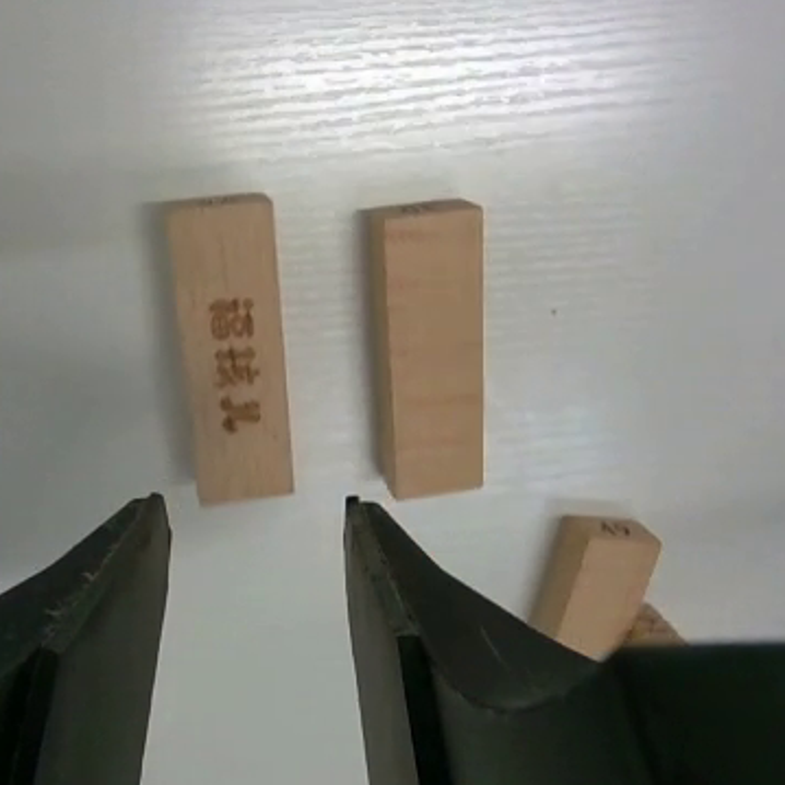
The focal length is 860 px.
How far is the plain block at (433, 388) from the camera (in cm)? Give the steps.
True size ~ 7.4 cm
Edge pixels: (421, 204), (440, 492)
Size in pixels = sqrt((440 - 421)**2 + (492 - 204)**2) = 289 px
Distance = focal length * true size / size in pixels = 860 * 7.4 / 289 = 22.0 cm
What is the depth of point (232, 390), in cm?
20.7
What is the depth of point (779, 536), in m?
0.270
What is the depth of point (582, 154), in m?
0.214
